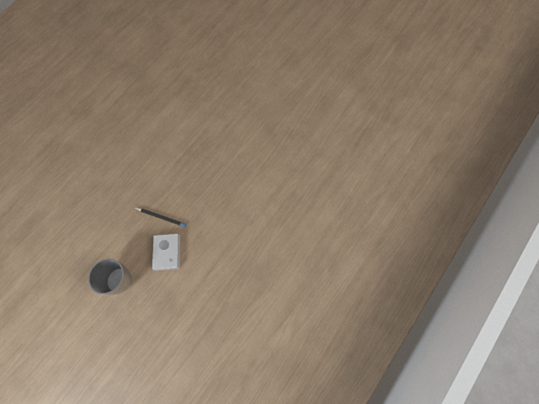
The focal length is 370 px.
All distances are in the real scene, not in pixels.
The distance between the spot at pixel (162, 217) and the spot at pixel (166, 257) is 82 mm.
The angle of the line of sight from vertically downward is 20 deg.
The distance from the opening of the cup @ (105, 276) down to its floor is 52 mm.
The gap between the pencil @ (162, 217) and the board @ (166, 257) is 17 mm.
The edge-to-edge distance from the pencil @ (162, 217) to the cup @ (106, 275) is 106 mm.
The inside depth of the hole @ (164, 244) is 13 mm.
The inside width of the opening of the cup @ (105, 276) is 55 mm.
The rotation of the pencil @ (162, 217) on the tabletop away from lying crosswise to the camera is 20 deg.
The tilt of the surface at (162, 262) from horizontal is 0 deg.
